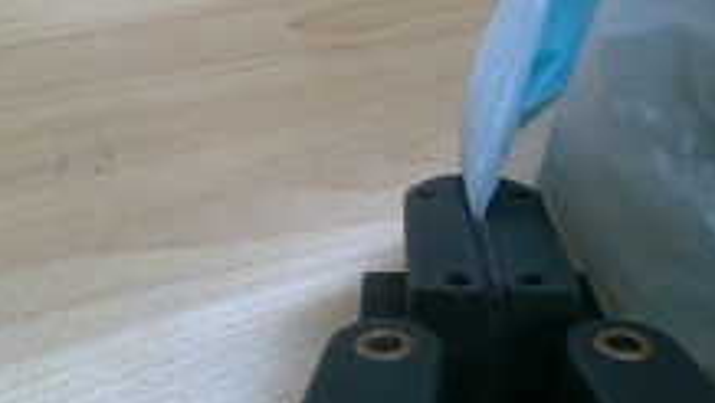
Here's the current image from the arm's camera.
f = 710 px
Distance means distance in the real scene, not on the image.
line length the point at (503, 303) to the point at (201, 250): 5 in.
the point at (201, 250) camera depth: 7 in.
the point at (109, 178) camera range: 8 in.
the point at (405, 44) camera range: 10 in.
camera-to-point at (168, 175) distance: 8 in.
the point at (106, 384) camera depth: 6 in.
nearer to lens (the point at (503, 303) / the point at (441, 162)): The point at (503, 303).
